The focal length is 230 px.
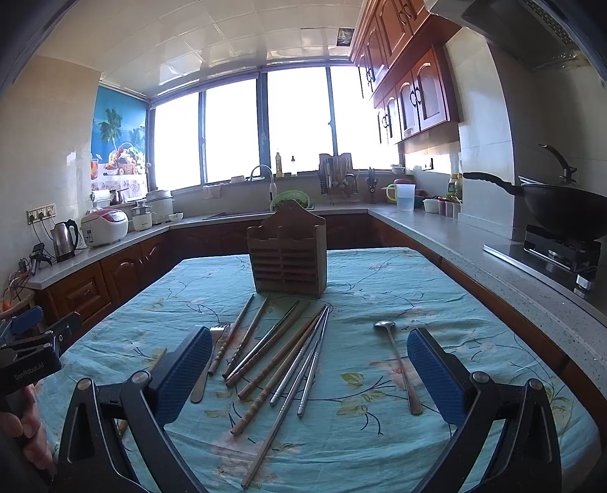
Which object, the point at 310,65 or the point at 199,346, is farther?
the point at 310,65

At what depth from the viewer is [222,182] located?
6.983 ft

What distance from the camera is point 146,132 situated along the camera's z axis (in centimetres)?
180.1

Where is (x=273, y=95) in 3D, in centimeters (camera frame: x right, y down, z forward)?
(-34.5, -163.5, 189.2)

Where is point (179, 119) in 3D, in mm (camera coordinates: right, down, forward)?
(-1383, -1502, 1887)

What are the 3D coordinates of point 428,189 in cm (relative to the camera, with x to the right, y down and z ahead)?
(93.5, -54.5, 159.1)

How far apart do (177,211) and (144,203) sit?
57.6cm

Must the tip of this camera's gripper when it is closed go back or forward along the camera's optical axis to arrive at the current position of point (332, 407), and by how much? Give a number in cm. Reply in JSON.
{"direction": "forward", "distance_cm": 6.9}

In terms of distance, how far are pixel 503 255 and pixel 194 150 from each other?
2560 millimetres

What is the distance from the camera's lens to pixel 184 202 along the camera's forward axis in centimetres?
204.0

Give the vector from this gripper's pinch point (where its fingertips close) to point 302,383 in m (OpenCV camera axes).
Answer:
(-0.008, 0.102, 0.106)

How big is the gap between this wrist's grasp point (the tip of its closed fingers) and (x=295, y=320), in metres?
0.24

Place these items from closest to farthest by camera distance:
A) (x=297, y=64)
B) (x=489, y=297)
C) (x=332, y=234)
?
(x=489, y=297) < (x=332, y=234) < (x=297, y=64)

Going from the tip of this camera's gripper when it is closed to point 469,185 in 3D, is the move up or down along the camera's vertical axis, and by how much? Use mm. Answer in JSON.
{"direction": "up", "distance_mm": 349}

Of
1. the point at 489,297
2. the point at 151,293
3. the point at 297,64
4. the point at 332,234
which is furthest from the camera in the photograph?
the point at 297,64

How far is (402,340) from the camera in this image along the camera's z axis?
0.29 m

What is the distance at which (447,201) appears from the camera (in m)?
0.99

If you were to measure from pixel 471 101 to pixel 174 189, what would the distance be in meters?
2.51

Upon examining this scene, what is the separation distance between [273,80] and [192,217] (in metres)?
1.58

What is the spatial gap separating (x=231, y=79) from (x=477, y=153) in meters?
2.31

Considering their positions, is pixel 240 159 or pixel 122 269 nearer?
pixel 122 269

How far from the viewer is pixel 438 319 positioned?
0.31 metres

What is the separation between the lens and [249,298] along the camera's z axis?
17.60 inches

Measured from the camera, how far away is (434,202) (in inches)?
43.84

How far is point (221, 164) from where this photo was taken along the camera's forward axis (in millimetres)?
2111

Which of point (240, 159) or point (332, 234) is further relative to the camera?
point (240, 159)

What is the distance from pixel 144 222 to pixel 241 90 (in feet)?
5.25
